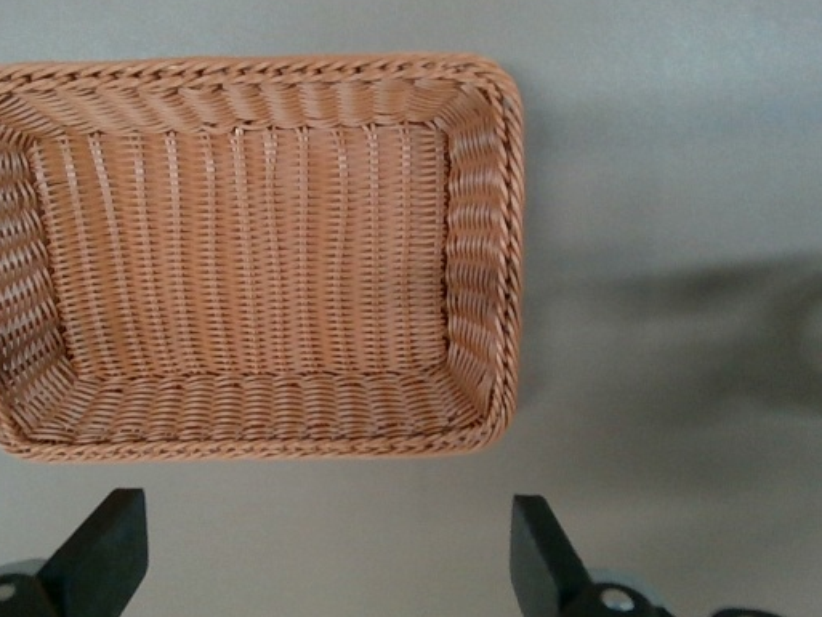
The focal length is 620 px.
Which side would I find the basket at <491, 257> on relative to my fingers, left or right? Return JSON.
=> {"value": "right"}
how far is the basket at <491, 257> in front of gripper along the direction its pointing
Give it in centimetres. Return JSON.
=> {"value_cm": 22.6}
